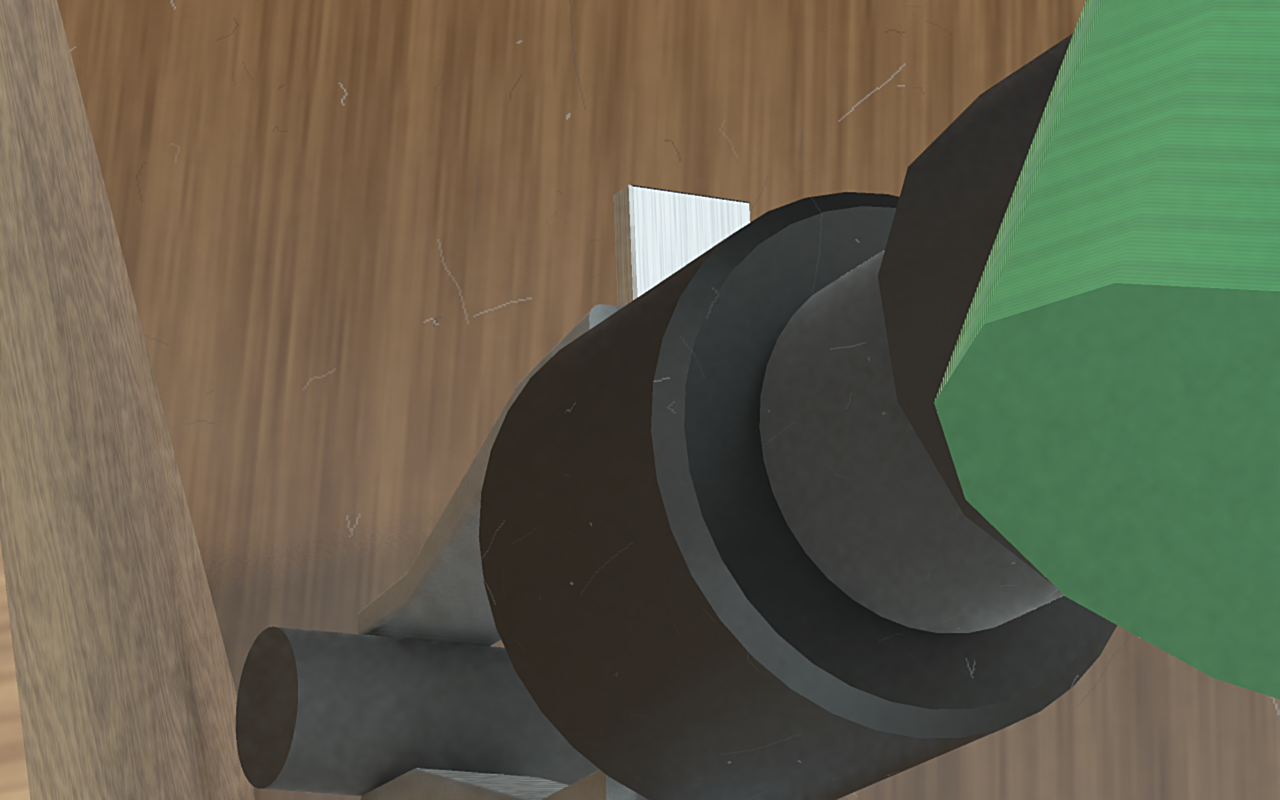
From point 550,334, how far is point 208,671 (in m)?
0.175

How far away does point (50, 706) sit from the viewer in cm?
45.0

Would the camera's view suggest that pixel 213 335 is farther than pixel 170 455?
Yes

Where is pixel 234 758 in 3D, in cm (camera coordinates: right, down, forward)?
(-7.7, 6.8, 83.1)

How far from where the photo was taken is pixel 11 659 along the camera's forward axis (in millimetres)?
419

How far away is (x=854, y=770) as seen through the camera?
23.53 inches

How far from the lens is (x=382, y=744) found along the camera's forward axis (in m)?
0.706

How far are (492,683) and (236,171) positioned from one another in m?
0.270

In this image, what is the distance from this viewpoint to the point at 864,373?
55.2 centimetres

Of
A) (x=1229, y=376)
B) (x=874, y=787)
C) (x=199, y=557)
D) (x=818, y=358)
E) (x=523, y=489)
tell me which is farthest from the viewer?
(x=874, y=787)

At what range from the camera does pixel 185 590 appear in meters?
0.753

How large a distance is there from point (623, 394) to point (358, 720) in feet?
0.446

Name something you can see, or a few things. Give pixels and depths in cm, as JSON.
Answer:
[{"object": "cylinder", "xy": [387, 713], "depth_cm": 70.6}]

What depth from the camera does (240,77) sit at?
0.972m

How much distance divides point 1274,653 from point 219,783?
0.304 m

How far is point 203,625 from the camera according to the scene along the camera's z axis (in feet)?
2.612

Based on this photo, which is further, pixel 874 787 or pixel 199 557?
pixel 874 787

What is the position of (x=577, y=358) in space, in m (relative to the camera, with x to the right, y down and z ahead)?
(-0.009, -0.006, 0.612)
